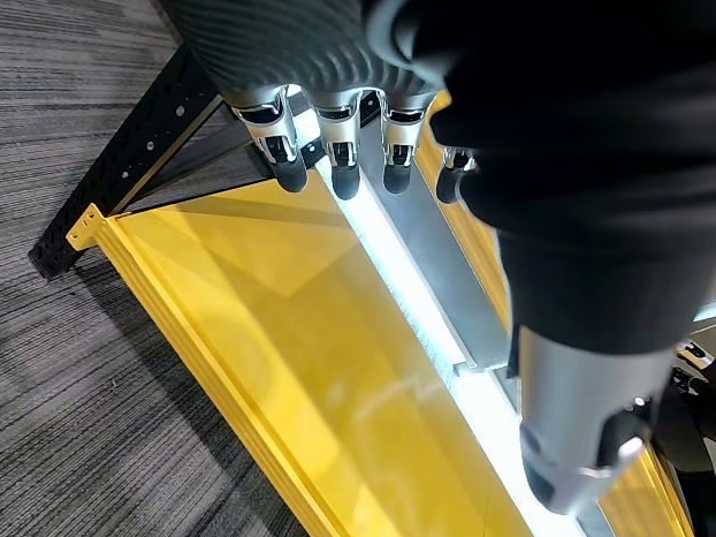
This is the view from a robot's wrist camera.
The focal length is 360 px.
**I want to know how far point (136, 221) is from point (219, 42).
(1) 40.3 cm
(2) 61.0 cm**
1

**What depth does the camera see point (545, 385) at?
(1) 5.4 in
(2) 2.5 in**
2

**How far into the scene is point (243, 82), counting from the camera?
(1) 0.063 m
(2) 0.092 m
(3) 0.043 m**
2

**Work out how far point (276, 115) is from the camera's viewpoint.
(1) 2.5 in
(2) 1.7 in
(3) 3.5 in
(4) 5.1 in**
4

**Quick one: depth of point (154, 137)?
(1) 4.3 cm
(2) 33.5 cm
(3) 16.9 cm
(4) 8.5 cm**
2

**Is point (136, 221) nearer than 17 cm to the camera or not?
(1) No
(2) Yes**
1

